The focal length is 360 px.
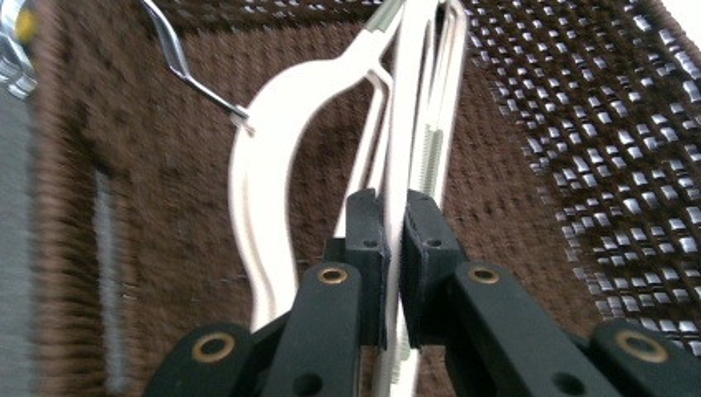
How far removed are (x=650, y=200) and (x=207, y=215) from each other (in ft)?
0.827

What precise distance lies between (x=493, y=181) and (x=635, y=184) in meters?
0.082

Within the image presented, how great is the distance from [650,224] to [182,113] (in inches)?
11.38

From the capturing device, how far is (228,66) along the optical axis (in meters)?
0.252

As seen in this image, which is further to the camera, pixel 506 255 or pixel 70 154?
pixel 506 255

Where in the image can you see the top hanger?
(414, 124)

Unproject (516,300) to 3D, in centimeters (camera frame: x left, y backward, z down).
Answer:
(-3.0, -6.4, 1.8)

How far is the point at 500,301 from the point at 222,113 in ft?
0.725

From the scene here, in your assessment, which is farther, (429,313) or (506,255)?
(506,255)

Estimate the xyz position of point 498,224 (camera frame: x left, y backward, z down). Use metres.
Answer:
(-0.102, -0.247, 0.017)

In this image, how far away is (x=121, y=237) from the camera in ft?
0.446

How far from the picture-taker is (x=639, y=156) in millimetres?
199

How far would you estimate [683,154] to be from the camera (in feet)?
0.585

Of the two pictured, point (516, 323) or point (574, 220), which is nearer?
point (516, 323)

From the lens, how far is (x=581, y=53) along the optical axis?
0.219m

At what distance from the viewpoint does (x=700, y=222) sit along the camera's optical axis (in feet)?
0.583

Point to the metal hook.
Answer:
[179, 62]

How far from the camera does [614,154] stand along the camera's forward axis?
212mm

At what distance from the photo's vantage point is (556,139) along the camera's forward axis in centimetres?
25.0
